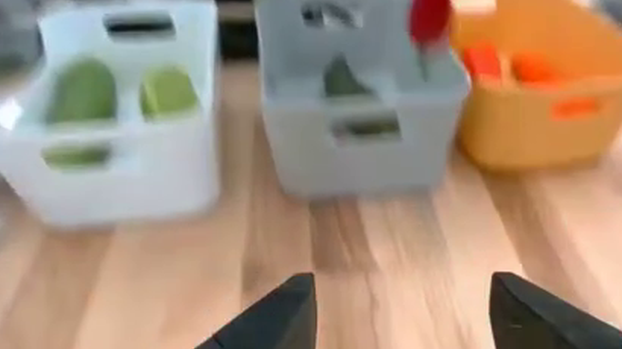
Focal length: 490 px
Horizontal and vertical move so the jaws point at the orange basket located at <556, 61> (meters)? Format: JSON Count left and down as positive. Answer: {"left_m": -0.172, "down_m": -0.028}
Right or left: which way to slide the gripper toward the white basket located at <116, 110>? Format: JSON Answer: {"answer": "left"}
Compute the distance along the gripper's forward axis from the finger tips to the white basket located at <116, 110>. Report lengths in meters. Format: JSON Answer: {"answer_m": 0.308}
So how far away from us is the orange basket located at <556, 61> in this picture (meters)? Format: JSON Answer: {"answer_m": 0.454}
